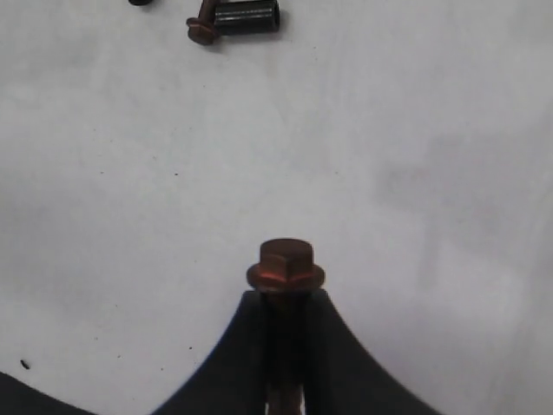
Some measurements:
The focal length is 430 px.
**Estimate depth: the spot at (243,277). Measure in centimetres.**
about 25.8 cm

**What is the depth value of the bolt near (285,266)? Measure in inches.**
about 3.9 in

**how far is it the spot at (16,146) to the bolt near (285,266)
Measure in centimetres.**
about 27.0 cm

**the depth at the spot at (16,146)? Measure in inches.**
about 11.5 in

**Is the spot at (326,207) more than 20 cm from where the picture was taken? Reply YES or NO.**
YES

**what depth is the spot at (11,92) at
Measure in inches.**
about 11.5 in

